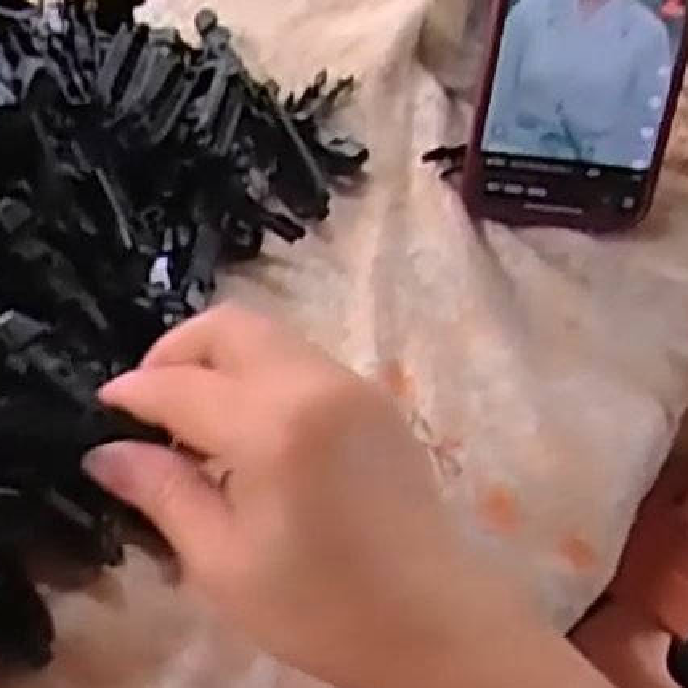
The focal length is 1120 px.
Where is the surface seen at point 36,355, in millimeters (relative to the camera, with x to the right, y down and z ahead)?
(-88, 3, 314)

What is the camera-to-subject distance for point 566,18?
0.445m

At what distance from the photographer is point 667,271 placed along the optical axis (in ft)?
1.521

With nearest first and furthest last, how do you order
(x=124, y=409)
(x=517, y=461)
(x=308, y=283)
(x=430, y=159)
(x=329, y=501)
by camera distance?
(x=329, y=501) → (x=124, y=409) → (x=517, y=461) → (x=308, y=283) → (x=430, y=159)

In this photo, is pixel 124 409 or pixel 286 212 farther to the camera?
pixel 286 212

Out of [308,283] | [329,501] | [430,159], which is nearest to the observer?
[329,501]

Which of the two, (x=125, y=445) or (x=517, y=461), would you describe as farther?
(x=517, y=461)

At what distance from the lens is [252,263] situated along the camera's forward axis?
43.5cm

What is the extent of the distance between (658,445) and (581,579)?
0.230 feet

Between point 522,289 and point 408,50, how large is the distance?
0.449ft

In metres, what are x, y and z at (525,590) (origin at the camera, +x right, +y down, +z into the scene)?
(0.057, 0.078, 0.354)

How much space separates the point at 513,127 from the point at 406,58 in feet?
0.282

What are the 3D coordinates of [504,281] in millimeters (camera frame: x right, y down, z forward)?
(61, -23, 450)

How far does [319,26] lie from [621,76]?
146mm

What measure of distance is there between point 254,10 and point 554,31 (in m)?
0.150

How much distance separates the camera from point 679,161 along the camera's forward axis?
0.503 metres

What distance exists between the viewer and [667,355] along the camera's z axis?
432 millimetres

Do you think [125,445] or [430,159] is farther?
[430,159]

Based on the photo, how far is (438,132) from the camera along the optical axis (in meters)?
0.493

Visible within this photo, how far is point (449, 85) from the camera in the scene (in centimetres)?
51.6

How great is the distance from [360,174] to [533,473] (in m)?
0.151

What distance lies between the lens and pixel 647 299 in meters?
0.449

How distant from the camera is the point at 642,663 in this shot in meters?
0.787
